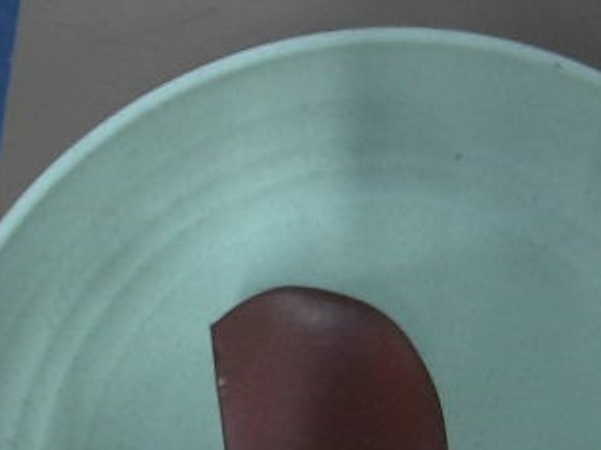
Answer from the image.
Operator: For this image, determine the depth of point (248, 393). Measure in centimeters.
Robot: 15.6
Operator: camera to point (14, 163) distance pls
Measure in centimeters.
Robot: 20.1
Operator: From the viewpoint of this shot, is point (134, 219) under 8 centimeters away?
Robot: no
